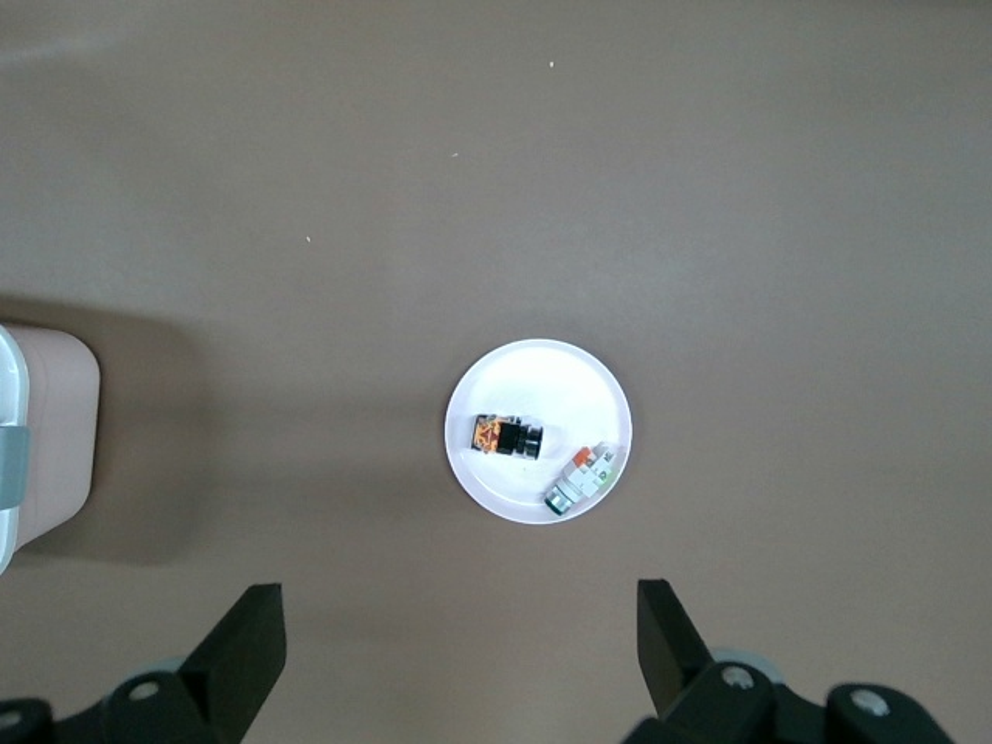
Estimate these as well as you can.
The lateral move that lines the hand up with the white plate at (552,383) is 6.8 cm right.
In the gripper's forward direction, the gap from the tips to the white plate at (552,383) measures 44.0 cm.
